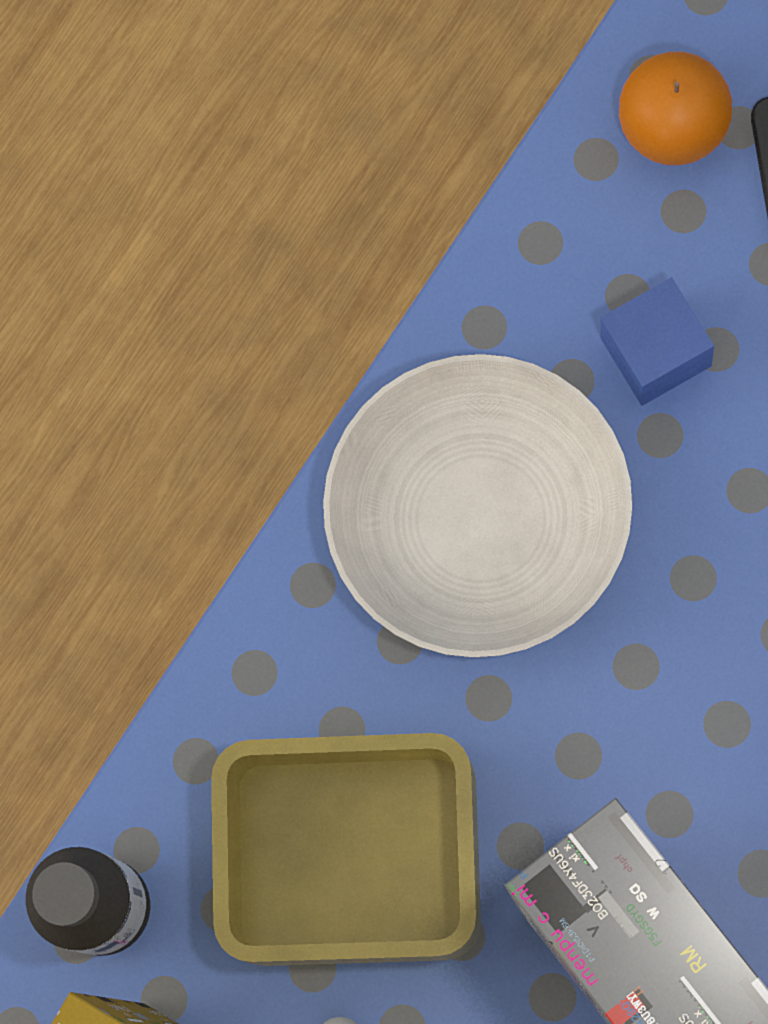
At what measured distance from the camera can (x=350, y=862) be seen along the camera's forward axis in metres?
1.434

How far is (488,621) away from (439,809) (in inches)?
3.93

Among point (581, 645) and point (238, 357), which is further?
point (238, 357)

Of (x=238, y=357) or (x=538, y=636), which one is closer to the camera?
(x=538, y=636)

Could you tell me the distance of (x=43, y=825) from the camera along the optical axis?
2.344 meters

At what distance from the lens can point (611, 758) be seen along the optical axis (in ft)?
4.712

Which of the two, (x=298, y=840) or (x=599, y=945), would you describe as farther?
(x=298, y=840)

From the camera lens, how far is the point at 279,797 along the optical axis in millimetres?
1443

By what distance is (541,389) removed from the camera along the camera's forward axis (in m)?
1.446

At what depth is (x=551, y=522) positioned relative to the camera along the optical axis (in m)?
1.459

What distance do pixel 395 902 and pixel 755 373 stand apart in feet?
1.097

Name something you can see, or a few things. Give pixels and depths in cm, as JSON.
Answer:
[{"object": "bowl", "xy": [477, 505], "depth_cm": 146.4}, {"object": "cube", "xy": [656, 341], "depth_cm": 143.4}]

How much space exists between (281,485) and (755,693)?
3.265ft

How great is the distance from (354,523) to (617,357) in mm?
162

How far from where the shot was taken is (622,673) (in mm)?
1444

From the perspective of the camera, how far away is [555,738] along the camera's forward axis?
56.71 inches

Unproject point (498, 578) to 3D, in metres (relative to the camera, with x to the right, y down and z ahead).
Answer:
(0.060, 0.035, 1.455)

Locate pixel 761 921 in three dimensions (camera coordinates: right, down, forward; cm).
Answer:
(19.1, 20.7, 141.4)
